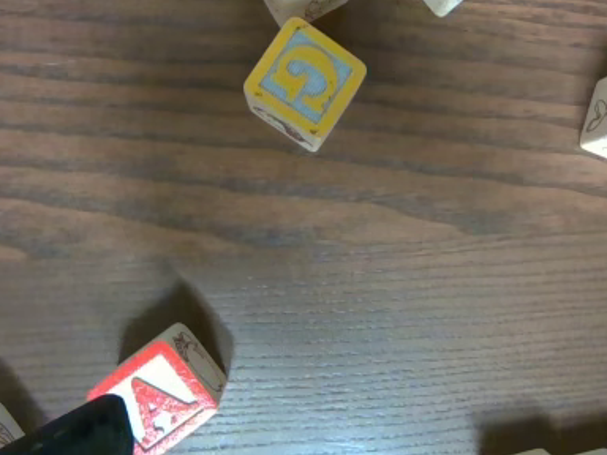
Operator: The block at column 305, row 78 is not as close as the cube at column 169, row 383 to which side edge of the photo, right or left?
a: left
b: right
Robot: a
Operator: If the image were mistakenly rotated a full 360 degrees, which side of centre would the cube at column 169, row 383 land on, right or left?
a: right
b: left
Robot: b
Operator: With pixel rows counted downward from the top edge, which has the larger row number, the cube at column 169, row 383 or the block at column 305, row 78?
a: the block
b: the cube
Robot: b
